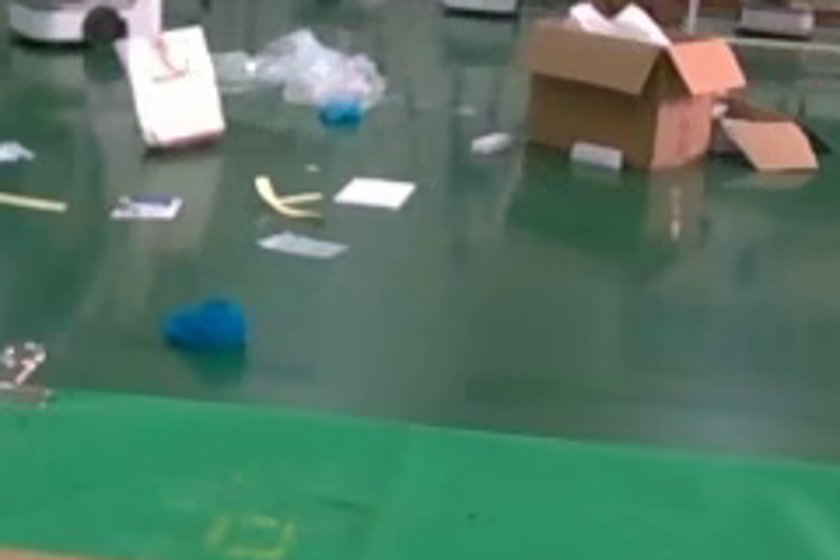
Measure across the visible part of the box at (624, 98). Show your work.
Actual size ≈ 59.9 cm
Edges: (528, 88), (713, 108)
Apparent size = √((713 - 528)² + (108 - 88)²) = 186 px
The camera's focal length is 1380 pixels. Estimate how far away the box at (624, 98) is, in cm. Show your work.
Distance = focal length × actual size / apparent size = 1380 × 59.9 / 186 = 444.4 cm
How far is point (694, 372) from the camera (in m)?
2.96
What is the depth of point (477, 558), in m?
0.67
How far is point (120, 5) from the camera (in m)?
5.14
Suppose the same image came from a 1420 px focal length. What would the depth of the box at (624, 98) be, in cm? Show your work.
Distance = focal length × actual size / apparent size = 1420 × 59.9 / 186 = 457.3 cm
